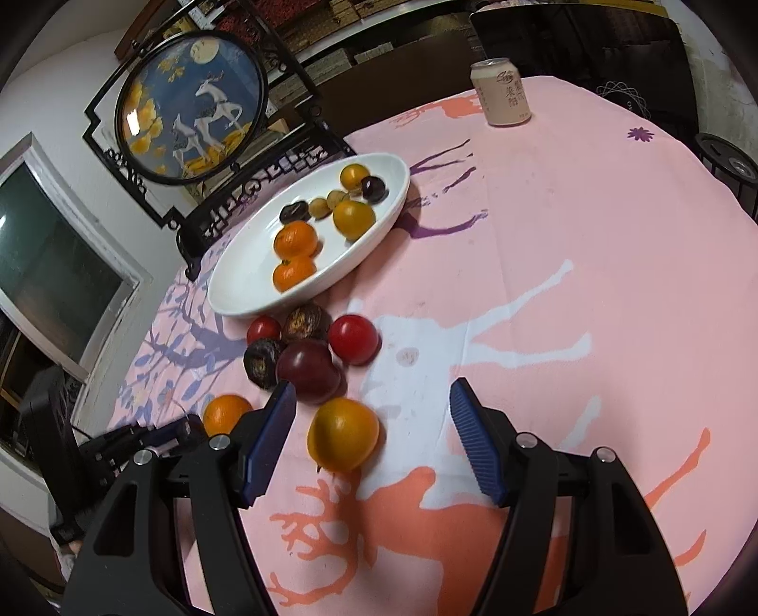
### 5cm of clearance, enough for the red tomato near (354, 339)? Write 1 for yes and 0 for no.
1

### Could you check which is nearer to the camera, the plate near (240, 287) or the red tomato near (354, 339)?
The red tomato is closest.

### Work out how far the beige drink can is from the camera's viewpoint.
Estimated at 24.6cm.

